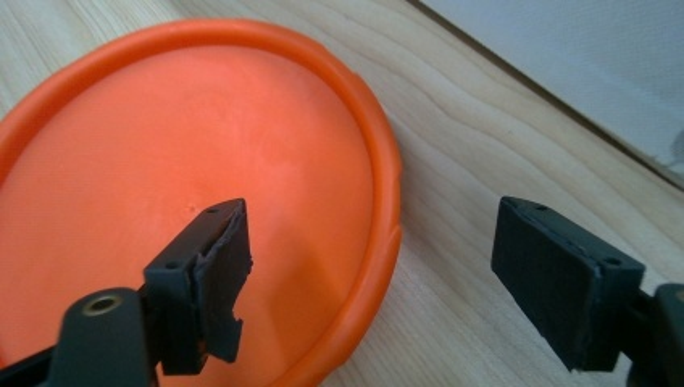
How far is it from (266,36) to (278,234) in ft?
0.272

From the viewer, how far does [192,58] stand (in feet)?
0.470

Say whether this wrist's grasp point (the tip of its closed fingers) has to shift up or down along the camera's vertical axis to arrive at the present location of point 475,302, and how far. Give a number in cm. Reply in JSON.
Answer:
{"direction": "down", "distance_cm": 2.9}

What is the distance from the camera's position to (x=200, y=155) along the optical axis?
12.6 centimetres

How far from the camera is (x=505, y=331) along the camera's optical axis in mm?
111

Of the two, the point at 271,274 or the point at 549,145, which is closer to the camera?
the point at 271,274

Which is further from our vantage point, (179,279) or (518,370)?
(518,370)

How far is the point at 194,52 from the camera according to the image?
5.67 inches

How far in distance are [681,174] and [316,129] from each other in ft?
0.405

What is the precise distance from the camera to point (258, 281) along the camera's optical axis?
10.3 cm

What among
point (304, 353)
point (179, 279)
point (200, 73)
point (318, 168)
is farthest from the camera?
point (200, 73)

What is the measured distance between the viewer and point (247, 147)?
0.412 feet

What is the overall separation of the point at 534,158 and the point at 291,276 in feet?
0.327

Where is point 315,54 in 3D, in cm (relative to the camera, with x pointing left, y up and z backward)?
(1.0, 5.1, -12.8)

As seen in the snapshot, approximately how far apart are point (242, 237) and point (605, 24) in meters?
0.122

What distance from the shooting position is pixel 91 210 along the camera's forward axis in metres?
0.120

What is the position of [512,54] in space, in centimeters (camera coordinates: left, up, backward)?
(-6.7, 5.5, -13.7)

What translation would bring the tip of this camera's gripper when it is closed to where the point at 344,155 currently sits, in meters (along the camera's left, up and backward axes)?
(0.008, 0.020, -0.012)

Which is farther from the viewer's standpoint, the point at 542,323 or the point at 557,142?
the point at 557,142

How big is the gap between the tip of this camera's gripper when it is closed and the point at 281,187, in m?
0.030

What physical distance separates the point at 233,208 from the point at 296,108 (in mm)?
54

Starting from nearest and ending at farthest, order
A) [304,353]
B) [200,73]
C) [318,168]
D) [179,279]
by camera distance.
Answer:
[179,279]
[304,353]
[318,168]
[200,73]

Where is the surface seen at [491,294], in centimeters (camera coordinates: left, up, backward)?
(-4.9, -3.3, -11.5)

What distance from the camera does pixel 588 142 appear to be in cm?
13.2

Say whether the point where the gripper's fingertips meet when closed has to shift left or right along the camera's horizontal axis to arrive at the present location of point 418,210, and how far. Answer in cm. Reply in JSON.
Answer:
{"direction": "right", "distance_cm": 1.9}

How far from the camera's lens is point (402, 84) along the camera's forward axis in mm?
148

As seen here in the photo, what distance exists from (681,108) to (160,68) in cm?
18.3
